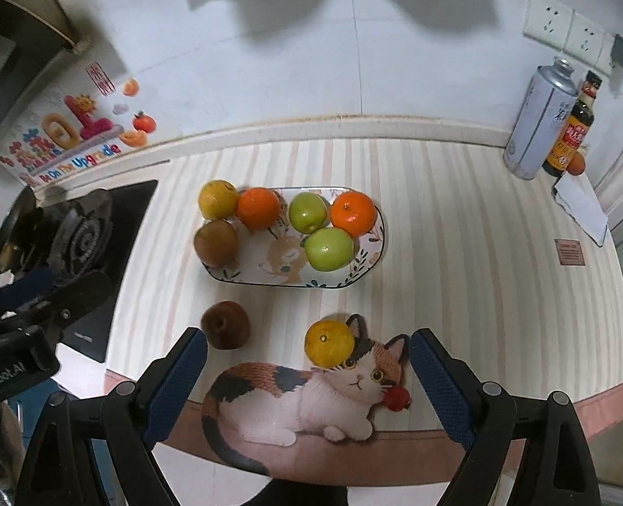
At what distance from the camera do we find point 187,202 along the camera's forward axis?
48.5 cm

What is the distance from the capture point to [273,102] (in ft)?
1.43

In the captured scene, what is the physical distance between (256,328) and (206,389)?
4.64 inches

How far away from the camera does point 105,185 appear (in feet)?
1.91

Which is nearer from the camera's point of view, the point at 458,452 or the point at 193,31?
the point at 458,452

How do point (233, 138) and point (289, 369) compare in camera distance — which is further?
point (233, 138)

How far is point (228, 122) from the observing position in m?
0.48

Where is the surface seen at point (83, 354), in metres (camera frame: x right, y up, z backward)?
(-0.452, -0.202, -0.380)

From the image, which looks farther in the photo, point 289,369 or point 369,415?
point 289,369

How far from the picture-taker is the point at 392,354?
0.32m

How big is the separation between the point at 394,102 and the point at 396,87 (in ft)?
0.11

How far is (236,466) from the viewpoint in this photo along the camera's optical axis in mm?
280

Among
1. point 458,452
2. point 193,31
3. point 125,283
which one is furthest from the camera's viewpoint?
point 125,283

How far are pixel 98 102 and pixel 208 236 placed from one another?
1.413ft

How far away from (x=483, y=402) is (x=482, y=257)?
0.35m

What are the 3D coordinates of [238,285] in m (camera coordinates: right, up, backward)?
(-0.107, -0.048, -0.395)

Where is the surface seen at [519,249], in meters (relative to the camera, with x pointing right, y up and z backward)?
(0.327, 0.006, -0.344)

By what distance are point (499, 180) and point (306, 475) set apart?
1.814 ft

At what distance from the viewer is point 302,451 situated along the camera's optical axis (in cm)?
28.2

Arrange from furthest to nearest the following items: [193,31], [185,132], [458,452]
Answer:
[185,132] > [193,31] > [458,452]

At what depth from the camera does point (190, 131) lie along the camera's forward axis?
0.50 meters

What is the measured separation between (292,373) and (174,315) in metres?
0.21

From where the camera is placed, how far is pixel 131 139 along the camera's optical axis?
1.657ft
